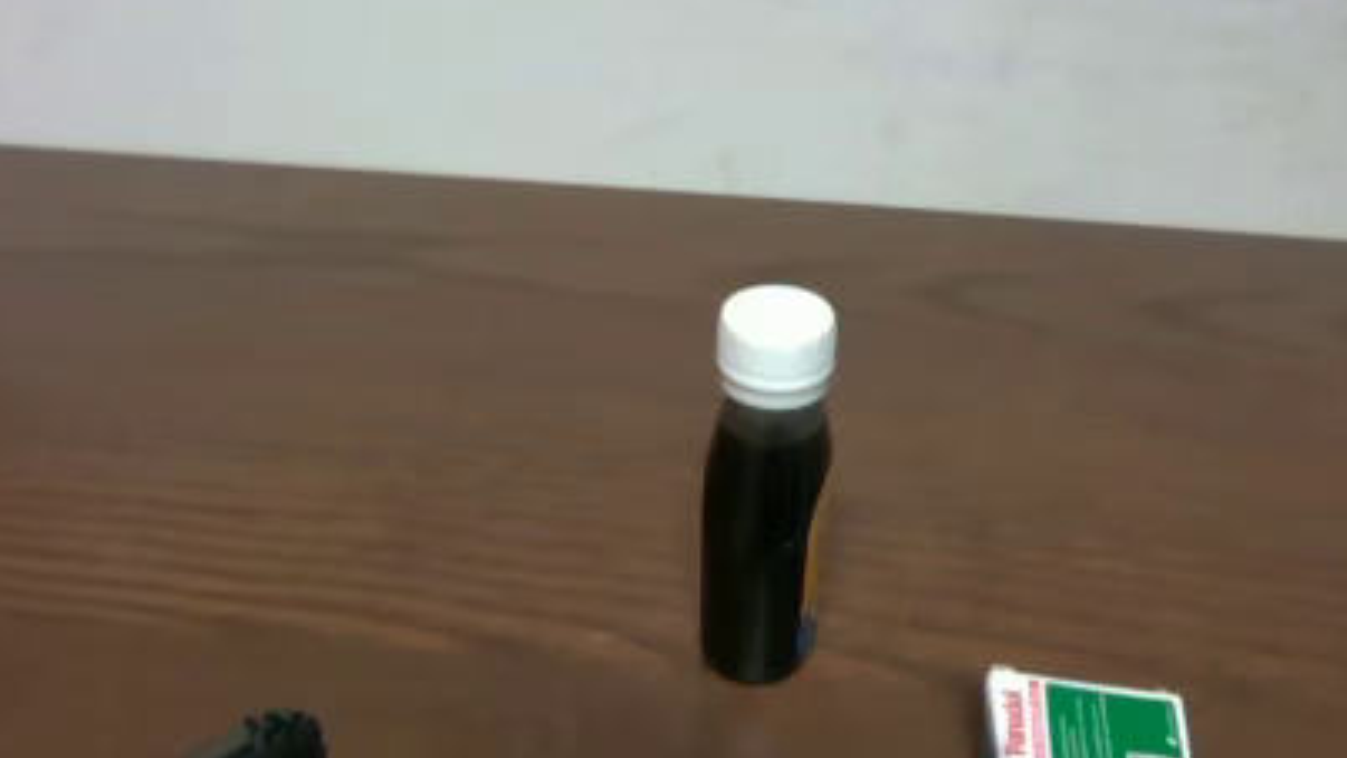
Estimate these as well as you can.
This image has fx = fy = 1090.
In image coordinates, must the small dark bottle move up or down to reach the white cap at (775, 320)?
Up
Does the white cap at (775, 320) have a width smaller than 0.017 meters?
No
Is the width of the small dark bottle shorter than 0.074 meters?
Yes
